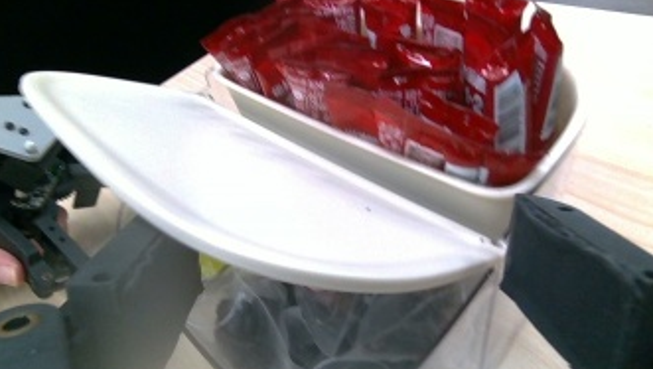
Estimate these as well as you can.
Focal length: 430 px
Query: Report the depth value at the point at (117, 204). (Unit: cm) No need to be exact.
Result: 37
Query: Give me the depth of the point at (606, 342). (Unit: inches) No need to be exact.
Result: 3
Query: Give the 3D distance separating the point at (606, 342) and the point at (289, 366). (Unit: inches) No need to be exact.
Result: 4
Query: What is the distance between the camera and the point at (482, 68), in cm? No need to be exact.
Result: 13
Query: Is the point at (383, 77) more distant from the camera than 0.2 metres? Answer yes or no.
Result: No.
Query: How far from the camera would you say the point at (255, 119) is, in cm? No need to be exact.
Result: 19
